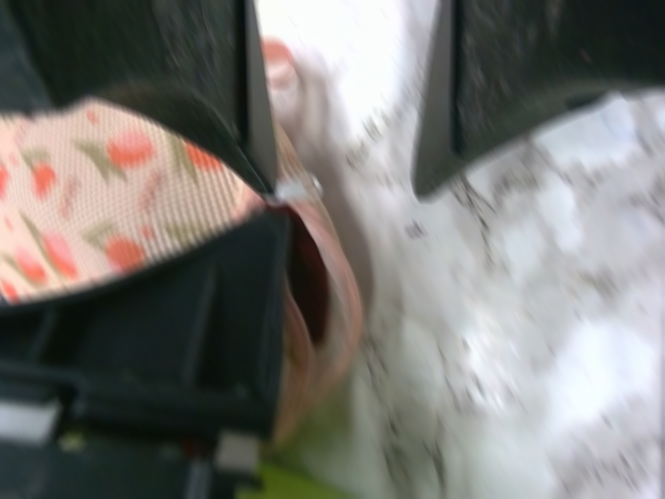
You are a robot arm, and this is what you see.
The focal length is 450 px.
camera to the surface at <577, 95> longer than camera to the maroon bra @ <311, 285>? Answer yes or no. no
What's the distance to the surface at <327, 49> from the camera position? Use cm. approx. 22.4 cm
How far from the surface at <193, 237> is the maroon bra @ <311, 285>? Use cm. approx. 5.6 cm
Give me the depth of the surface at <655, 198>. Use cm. approx. 15.8 cm
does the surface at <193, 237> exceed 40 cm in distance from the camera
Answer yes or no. no
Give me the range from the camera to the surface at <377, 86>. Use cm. approx. 21.1 cm
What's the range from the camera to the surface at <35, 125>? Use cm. approx. 24.8 cm
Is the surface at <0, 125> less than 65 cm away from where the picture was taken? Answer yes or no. yes
